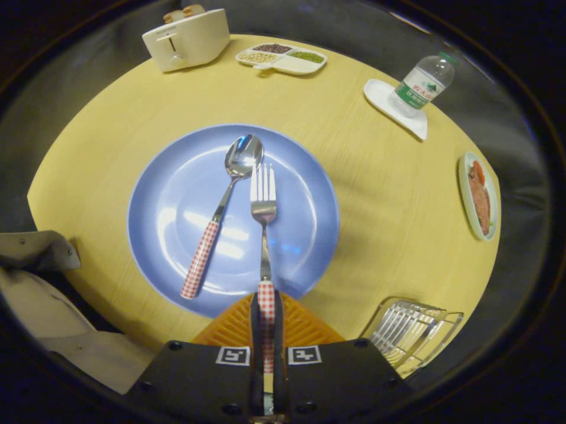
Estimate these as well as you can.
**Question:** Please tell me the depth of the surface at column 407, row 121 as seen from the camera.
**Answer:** ~25.2cm.

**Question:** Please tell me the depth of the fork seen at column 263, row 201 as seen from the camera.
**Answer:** ~18.1cm.

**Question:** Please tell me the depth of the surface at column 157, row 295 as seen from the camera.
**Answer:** ~16.9cm.

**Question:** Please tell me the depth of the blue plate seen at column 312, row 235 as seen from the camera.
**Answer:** ~18.8cm.

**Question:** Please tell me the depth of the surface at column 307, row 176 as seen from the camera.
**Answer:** ~19.5cm.

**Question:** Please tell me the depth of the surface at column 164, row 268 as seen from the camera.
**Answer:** ~16.3cm.

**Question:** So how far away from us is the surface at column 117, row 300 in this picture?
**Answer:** ~15.8cm.

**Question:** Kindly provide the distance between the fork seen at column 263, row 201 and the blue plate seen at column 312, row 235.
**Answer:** ~6.1cm.

